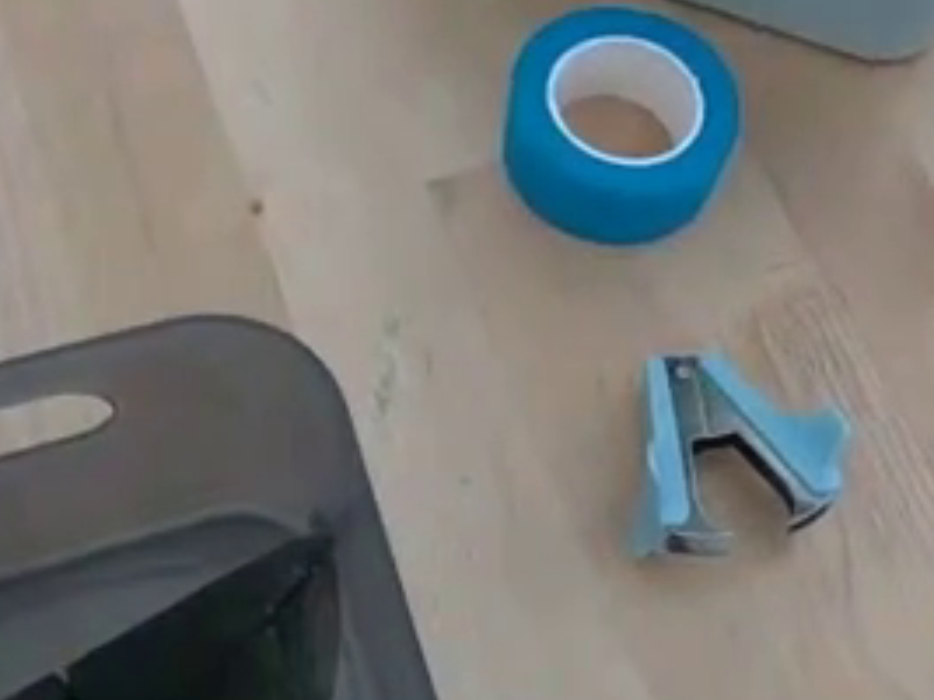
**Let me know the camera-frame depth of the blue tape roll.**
12.3 in

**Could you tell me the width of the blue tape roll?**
2.4 in

